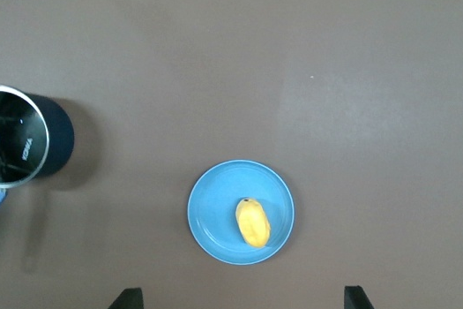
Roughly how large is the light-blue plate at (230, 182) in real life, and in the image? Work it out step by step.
True span ≈ 19.8 cm
Opposite edges: (188, 212), (294, 212)
Span in pixels = 294 − 188 = 106 px
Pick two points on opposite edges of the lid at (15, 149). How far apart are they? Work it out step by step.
True span ≈ 16.0 cm
Opposite edges: (15, 89), (15, 185)
Span in pixels = 185 − 89 = 96 px
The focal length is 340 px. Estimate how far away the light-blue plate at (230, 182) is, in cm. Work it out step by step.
Depth = focal length × true span ÷ span in pixels = 340 × 19.8 ÷ 106 = 63.5 cm
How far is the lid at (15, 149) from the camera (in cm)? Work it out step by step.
Depth = focal length × true span ÷ span in pixels = 340 × 16.0 ÷ 96 = 56.7 cm
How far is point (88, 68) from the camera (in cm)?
64.2
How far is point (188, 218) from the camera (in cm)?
63.9
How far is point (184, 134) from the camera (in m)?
0.647
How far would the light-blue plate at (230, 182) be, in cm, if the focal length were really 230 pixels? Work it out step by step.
Depth = focal length × true span ÷ span in pixels = 230 × 19.8 ÷ 106 = 43.0 cm
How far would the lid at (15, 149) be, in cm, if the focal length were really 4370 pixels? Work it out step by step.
Depth = focal length × true span ÷ span in pixels = 4370 × 16.0 ÷ 96 = 728.3 cm
